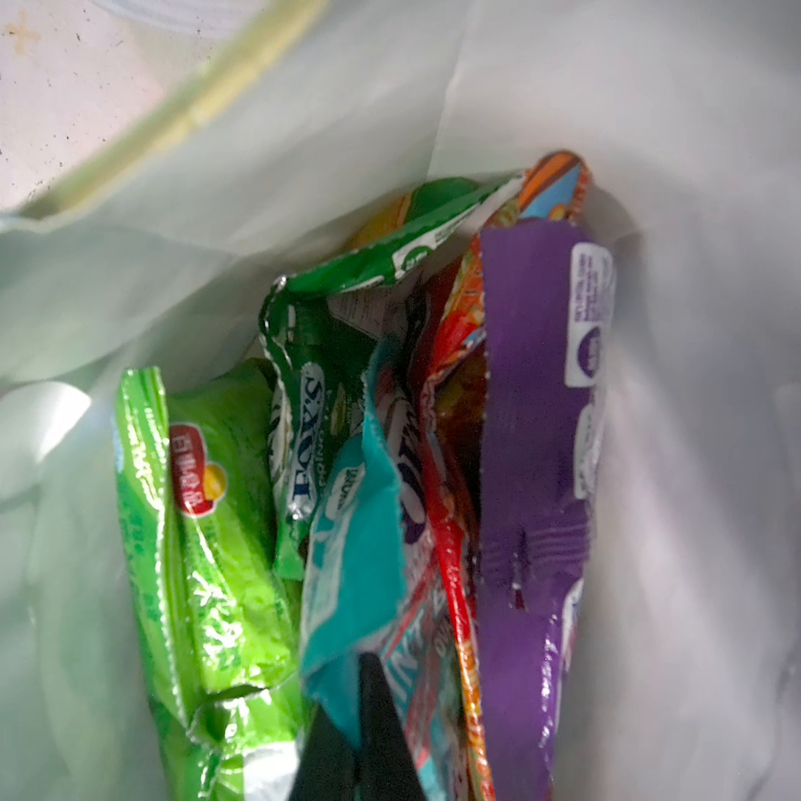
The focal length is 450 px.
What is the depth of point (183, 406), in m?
0.108
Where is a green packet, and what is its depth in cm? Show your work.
Location: (215, 610)
Edges: (133, 594), (275, 575)
Apparent size = √((275 - 133)² + (594 - 575)²) = 143 px
Physical size ≈ 3.5 cm
Depth = focal length × physical size / apparent size = 450 × 3.5 / 143 = 11.0 cm
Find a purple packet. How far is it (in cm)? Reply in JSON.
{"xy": [549, 274], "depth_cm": 9.3}
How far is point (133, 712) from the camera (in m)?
0.126
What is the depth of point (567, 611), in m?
0.110
